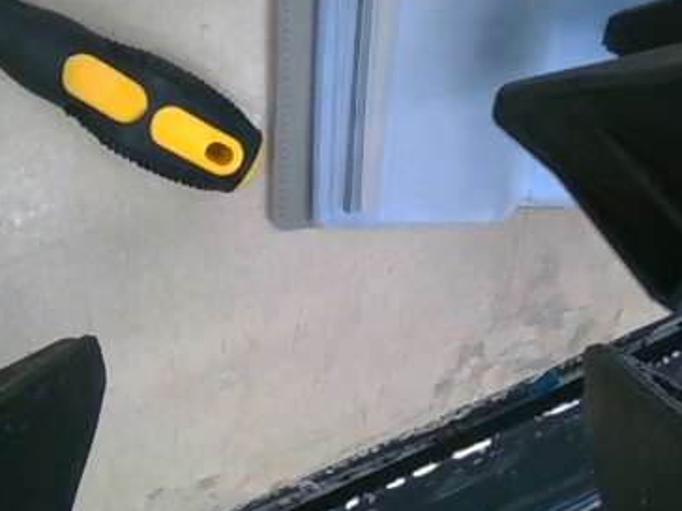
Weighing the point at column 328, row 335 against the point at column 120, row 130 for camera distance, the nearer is the point at column 120, row 130.
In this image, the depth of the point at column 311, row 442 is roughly 32.7 cm.
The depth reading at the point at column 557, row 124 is 21.7 cm.
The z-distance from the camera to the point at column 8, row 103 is 23.4 cm.
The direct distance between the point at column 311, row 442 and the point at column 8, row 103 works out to 17.2 cm.
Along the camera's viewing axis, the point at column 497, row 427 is 35.6 cm out.
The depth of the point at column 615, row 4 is 26.9 cm.
